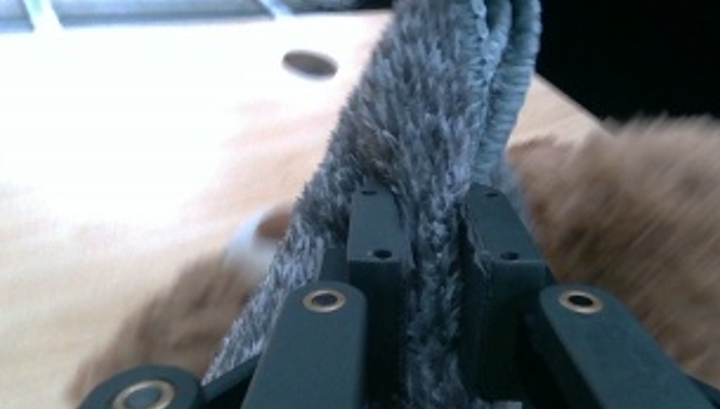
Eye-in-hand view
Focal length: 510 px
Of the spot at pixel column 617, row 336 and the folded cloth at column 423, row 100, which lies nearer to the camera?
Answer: spot at pixel column 617, row 336
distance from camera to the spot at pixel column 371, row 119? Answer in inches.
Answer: 4
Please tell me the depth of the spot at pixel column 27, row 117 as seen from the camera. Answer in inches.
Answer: 13
